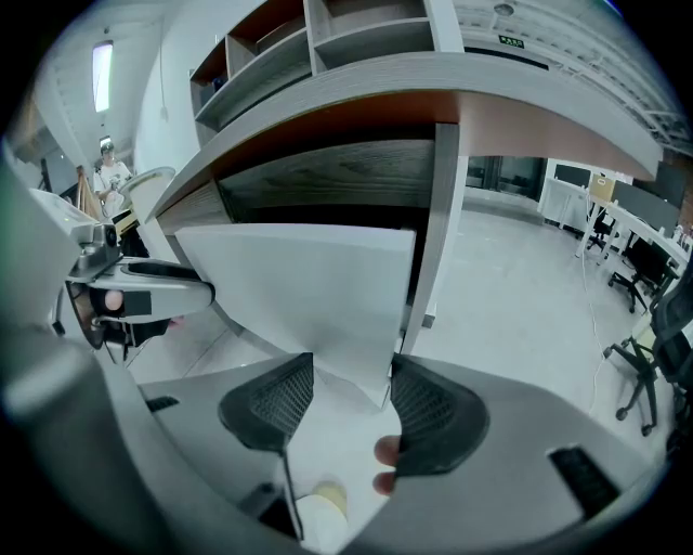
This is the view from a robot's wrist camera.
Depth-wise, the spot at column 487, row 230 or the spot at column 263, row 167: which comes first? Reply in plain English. Looks like the spot at column 263, row 167.
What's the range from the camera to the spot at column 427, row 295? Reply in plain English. It's 114 mm away.
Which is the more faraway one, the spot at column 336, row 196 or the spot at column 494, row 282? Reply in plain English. Farther: the spot at column 494, row 282
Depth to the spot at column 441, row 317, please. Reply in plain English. It's about 756 mm away.
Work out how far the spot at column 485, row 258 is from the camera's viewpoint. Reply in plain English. Around 1102 mm.
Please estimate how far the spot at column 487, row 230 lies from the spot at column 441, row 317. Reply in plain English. The distance is about 1522 mm.
